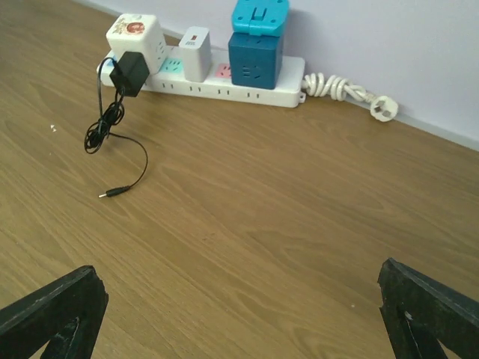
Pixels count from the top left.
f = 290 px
### Where is the black adapter at (129, 72) vertically relative to where my hand is pointing, in the wrist camera image? Round it. Tell me briefly.
Approximately 3 centimeters up.

### To point the jaws dead-on at the small white plug at (196, 52), how much should they move horizontally and vertically in the tool frame? Round it. Tell me briefly.
About 6 centimeters left and 5 centimeters up.

### Gripper needs to face the white cube at (136, 37). What's the shift across and up/down? Round it. Reply in plain English.
13 centimeters left and 7 centimeters up to line up with the white cube at (136, 37).

### Shift the hand to face the blue cube at (258, 45): how much over and up or down? Round it. Tell me briefly.
Roughly 2 centimeters right and 6 centimeters up.

### How far forward must the end effector still travel before its fingertips come level with the white cube at (136, 37)? Round it. Tell me briefly.
Looks like 34 centimeters.

### Horizontal alignment with the black adapter at (129, 72) requires moving which way, left or right? Answer in a sentence.
I'm going with left.

### Going 10 centimeters along the direction the fingers point: short of the black adapter at (129, 72) still? Write 1 for yes and 0 for no.
1

